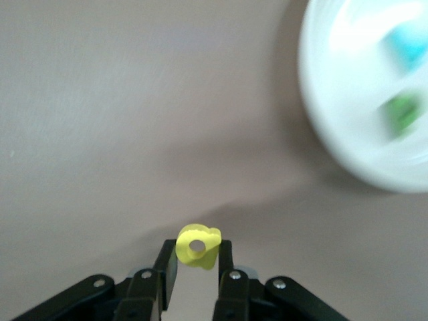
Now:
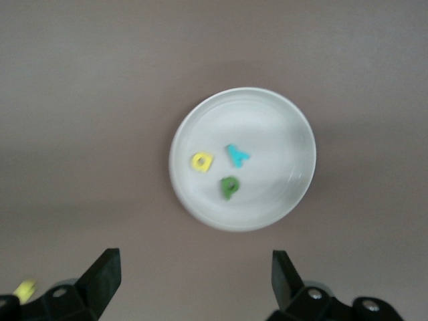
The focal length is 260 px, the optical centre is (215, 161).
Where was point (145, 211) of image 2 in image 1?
[259, 197]
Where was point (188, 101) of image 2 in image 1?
out of view
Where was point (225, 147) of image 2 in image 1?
[382, 41]
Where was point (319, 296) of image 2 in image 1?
on the gripper
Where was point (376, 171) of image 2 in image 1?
out of view
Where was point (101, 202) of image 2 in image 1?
[182, 199]
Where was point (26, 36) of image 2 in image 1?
out of view
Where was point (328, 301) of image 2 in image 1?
on the gripper
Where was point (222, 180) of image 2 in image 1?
[387, 104]
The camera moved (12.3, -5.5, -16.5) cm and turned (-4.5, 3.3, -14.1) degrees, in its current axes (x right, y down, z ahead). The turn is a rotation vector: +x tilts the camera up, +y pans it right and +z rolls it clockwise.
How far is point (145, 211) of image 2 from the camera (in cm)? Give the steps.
Same point in image 1: (259, 197)
Lens distortion: small
With the camera's turn undone = (259, 197) rotated by (4.5, -3.3, 14.1) degrees = (236, 184)
Disparity in x = 236 - 145 = 91 px
Pixels from centre = 236 - 215 = 21 px
Depth = (focal length · move right - pixels from centre · move ahead) / disparity = (260 · 12.3 - 21 · (-16.5)) / 91 = (3198 - (-346.5)) / 91 = 3544.5 / 91 = 39.0 cm
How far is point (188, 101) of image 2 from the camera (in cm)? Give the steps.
Same point in image 1: out of view, so can't triangulate
Estimated depth ≈ 34.9 cm
